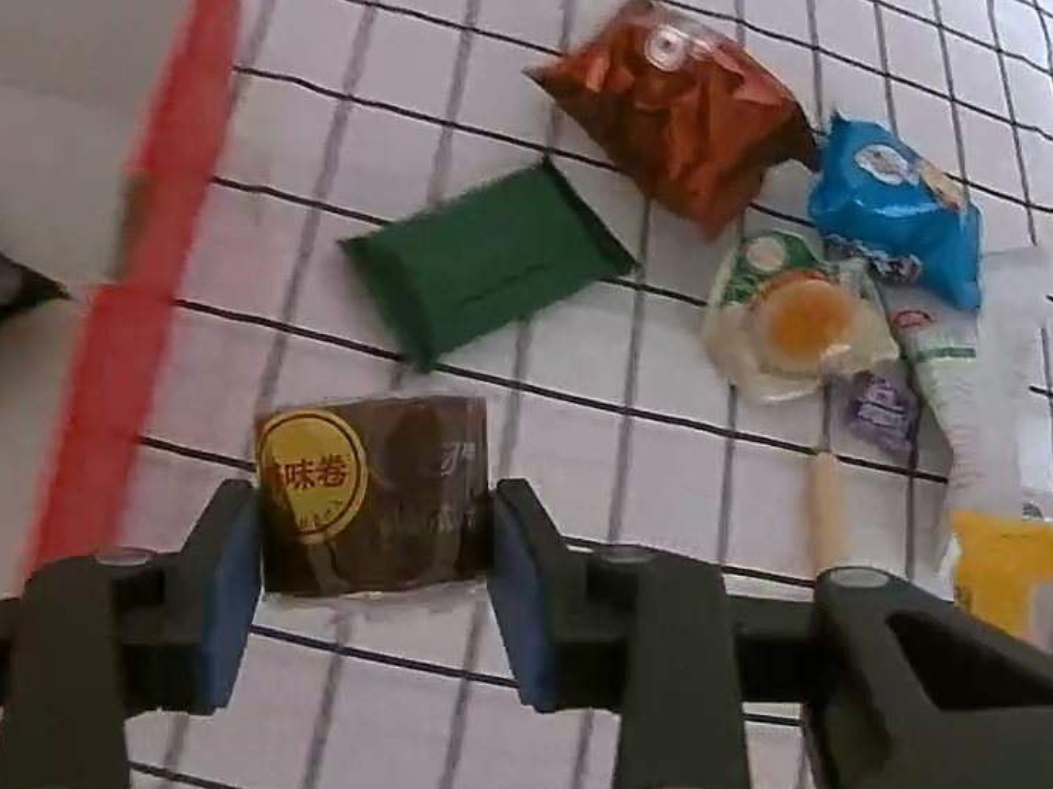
<question>I'd like to know the width of the dark brown snack seen at column 672, row 97.</question>
<answer>7.7cm.</answer>
<question>What's the depth to the dark brown snack seen at column 672, row 97?</question>
<answer>35.1cm.</answer>
